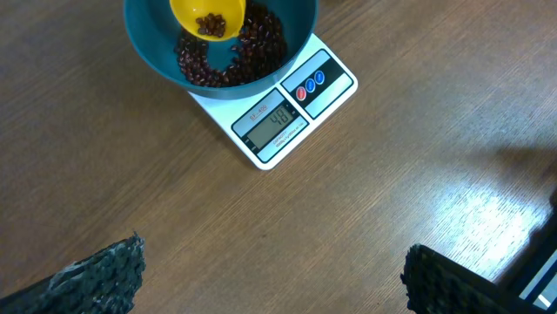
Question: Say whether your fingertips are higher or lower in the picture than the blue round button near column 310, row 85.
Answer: lower

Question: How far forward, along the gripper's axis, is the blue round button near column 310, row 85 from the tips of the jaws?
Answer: about 0.253 m

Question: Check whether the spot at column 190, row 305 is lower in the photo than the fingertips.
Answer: yes

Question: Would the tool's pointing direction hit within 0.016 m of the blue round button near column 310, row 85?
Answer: no

